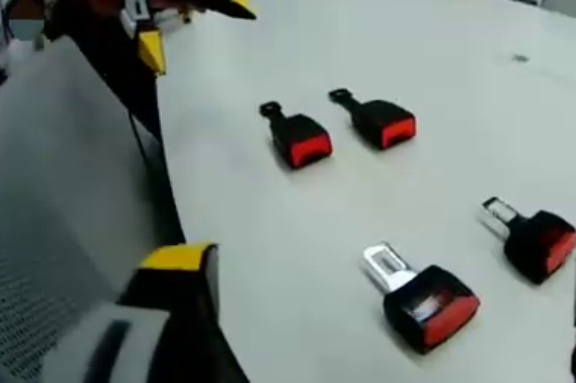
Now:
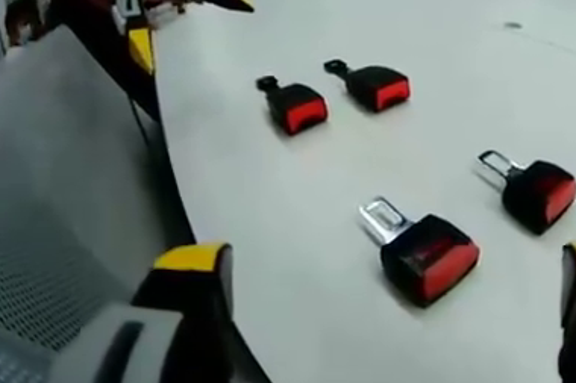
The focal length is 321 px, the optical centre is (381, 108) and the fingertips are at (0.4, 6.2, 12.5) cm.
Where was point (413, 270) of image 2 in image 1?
[415, 319]
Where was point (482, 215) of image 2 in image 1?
[484, 265]
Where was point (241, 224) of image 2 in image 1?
[242, 258]
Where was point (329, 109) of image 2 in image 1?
[334, 144]
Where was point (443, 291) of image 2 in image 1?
[443, 339]
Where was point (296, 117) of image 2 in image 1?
[300, 151]
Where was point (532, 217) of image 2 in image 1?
[533, 268]
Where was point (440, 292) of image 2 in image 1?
[440, 340]
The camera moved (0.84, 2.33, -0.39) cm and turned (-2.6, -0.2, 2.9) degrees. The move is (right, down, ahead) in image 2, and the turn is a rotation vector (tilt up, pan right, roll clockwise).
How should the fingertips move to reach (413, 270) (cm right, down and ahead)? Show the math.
In image 1: (415, 319)
Lens distortion: too large to triangulate
Estimated depth ≈ 16.5 cm
Right of the camera ≈ 1.8 cm
Down from the camera ≈ 9.2 cm
Offset = (right, down, depth) - fingertips = (1.8, 9.2, 16.5) - (0.4, 6.2, 12.5) = (1.4, 3.0, 4.0) cm
Would the fingertips close on that exact spot? no
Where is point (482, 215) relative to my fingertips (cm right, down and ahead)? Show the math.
In image 1: (484, 265)
Lens distortion: too large to triangulate
Estimated depth ≈ 22.6 cm
Right of the camera ≈ 7.7 cm
Down from the camera ≈ 8.1 cm
Offset = (right, down, depth) - fingertips = (7.7, 8.1, 22.6) - (0.4, 6.2, 12.5) = (7.3, 1.9, 10.1) cm
Would the fingertips close on that exact spot? no
